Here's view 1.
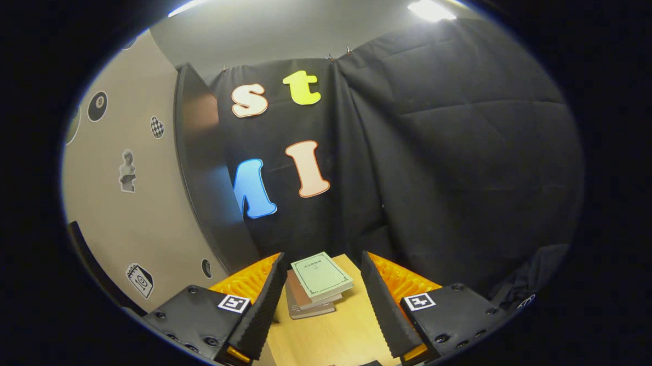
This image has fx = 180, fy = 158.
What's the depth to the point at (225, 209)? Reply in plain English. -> Somewhere near 16.5 in.
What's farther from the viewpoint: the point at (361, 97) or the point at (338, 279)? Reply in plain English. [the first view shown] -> The point at (361, 97) is deeper.
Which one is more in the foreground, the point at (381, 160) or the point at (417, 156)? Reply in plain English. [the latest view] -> The point at (417, 156) sits closer.
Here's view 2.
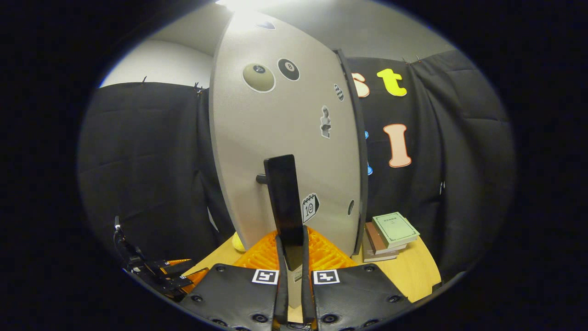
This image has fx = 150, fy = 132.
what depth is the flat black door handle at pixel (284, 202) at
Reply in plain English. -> It's about 4.3 in away.
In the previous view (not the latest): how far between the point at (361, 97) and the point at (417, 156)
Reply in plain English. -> 18.5 in or so.
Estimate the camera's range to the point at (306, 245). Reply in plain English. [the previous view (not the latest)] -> Around 33.1 in.
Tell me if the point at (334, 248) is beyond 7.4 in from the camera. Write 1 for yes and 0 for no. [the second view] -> 0
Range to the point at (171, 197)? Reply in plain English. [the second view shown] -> Somewhere near 17.8 in.
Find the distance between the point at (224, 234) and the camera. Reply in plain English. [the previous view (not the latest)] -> Somewhere near 13.8 in.
